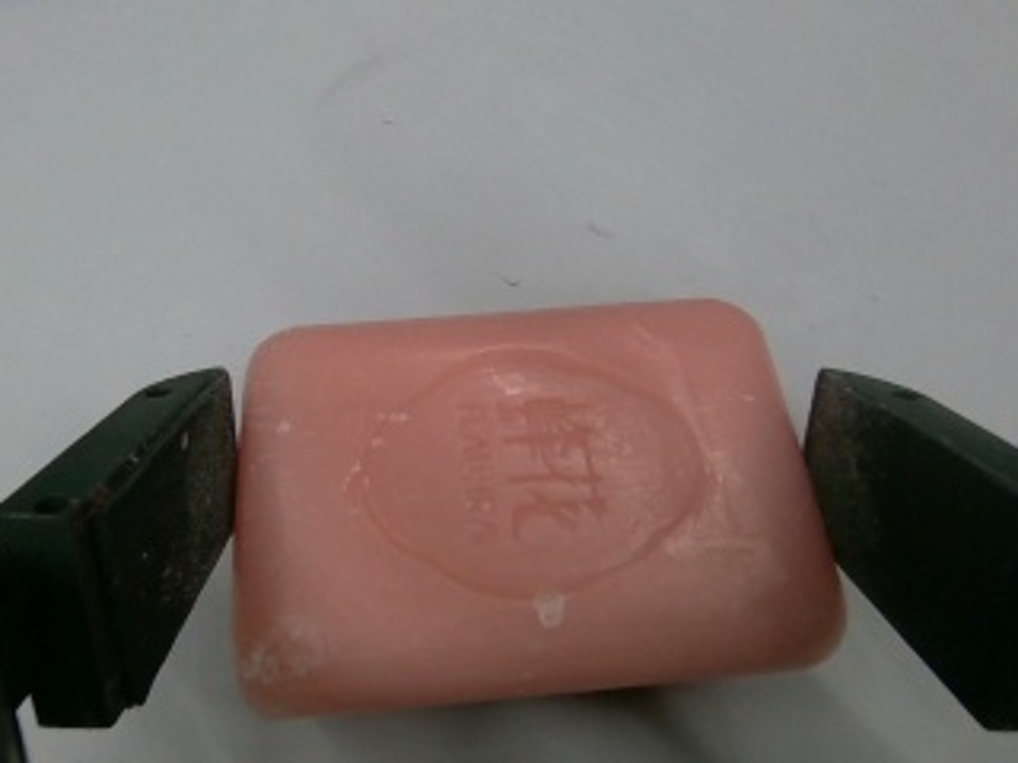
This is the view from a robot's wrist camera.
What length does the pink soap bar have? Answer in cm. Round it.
Best guess, 7 cm.
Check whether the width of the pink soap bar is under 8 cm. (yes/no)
yes
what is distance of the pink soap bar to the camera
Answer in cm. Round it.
8 cm.
